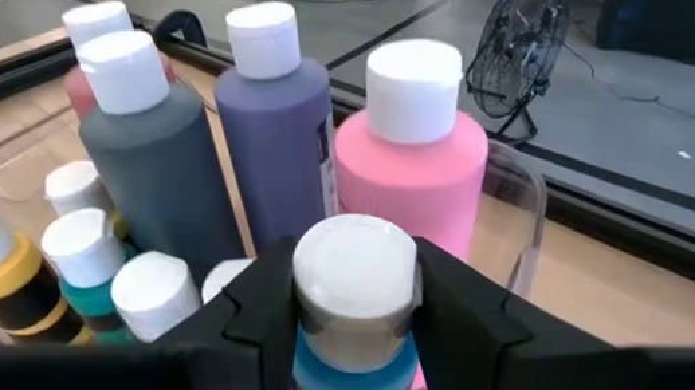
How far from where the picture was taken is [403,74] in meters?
0.121

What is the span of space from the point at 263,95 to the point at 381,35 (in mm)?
2714

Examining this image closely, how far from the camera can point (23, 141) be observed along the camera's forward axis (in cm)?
41.0

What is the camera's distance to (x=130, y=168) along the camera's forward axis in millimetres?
159

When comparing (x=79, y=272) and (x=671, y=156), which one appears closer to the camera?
(x=79, y=272)

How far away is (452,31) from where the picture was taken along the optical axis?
2.687m

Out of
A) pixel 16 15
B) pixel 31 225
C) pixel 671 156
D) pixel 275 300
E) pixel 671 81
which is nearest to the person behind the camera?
pixel 275 300

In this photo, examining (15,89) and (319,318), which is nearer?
(319,318)

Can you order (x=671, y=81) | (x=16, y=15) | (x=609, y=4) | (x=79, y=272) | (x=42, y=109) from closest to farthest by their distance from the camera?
(x=79, y=272) → (x=42, y=109) → (x=671, y=81) → (x=609, y=4) → (x=16, y=15)

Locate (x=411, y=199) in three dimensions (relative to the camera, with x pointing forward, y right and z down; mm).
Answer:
(133, 19, 1)

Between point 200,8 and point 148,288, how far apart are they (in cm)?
359.2

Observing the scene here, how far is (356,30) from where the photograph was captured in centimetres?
278.2

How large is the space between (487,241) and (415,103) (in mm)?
190

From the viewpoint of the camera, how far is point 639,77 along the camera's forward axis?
2.124m

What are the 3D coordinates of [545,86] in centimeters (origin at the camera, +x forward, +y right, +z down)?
(155.3, 68.5, -37.8)

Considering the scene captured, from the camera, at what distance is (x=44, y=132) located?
1.382 ft

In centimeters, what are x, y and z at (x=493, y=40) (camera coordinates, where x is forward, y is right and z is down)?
(185.0, 60.6, -64.6)

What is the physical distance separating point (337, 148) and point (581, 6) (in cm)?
317.6

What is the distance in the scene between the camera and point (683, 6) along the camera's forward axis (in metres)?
2.097

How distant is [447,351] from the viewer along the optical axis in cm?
8.0

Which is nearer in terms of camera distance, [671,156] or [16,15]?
[671,156]

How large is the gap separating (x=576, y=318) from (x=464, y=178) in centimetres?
16.3

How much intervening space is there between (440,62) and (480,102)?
1.935 m
